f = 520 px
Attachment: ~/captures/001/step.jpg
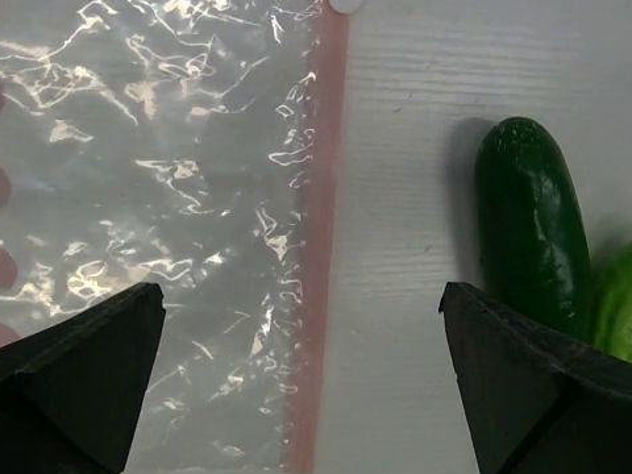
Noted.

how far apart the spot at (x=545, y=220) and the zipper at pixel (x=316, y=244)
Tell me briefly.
About 107 mm apart.
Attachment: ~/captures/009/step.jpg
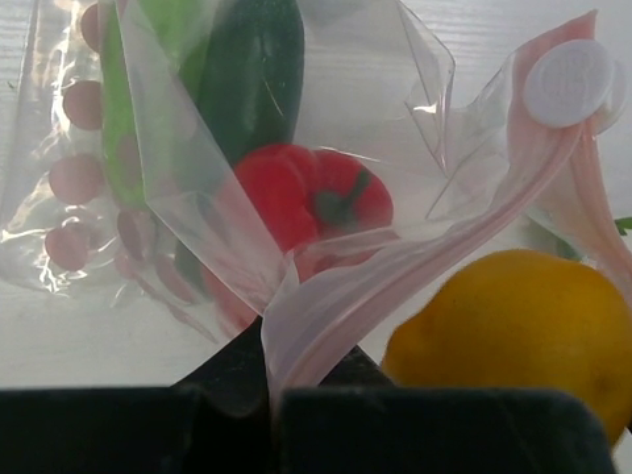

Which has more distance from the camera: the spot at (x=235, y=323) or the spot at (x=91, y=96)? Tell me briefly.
The spot at (x=235, y=323), I'd say.
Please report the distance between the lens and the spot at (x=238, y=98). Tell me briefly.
Looks like 285 mm.
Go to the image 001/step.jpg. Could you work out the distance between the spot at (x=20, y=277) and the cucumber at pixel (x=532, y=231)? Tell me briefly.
240 mm
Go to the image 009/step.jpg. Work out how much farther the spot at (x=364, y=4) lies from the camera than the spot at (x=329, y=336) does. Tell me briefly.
It's 186 mm deeper.
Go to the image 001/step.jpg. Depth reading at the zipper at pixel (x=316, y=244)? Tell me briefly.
I'd say 258 mm.
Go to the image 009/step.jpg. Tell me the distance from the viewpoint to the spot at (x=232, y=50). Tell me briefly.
About 277 mm.
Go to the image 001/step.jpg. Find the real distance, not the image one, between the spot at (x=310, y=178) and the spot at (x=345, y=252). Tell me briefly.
Straight line: 42 mm.
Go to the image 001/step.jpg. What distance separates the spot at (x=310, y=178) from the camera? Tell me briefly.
250 mm from the camera.
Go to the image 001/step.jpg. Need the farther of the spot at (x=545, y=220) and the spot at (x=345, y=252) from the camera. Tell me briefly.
The spot at (x=345, y=252) is further.
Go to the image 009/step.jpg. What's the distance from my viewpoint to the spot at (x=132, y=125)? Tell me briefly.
Maybe 277 mm.
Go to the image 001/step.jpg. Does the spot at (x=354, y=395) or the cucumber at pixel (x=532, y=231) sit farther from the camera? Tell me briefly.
It's the spot at (x=354, y=395).
